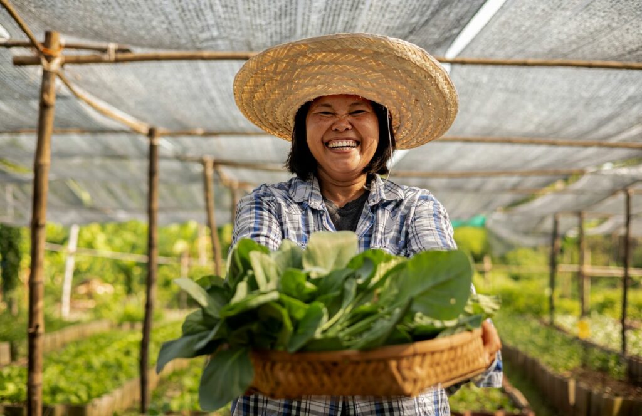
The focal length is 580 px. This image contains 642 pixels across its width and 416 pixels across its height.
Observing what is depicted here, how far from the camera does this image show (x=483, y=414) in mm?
3777

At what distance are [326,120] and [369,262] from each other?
0.64 m

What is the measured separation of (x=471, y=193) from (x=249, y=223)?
6.09m

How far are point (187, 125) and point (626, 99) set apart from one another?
9.53ft

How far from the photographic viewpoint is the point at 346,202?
1.76 meters

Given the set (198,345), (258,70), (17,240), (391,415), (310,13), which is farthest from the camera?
(17,240)

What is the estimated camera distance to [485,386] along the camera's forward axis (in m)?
1.47

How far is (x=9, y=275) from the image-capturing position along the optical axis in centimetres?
866

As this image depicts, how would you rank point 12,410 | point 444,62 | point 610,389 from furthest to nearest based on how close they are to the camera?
1. point 610,389
2. point 12,410
3. point 444,62

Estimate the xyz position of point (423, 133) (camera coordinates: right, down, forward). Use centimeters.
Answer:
(36, -26, 204)

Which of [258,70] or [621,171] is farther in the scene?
[621,171]

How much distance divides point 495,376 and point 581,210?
7493mm

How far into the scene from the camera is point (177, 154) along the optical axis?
5320 millimetres

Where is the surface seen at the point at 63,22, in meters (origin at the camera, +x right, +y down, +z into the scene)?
(-1.12, -0.81, 2.53)

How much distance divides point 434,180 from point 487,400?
2739 mm

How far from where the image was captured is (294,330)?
1046 mm

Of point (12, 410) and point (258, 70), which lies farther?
point (12, 410)

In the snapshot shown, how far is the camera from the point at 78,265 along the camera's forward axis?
12281 mm

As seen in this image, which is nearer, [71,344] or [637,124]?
[637,124]

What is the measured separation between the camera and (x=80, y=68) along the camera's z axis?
3.23 metres

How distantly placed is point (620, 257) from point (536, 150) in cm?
1198

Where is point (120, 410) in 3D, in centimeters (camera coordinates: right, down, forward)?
(-150, 151, 431)

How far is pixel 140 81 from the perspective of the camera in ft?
11.1
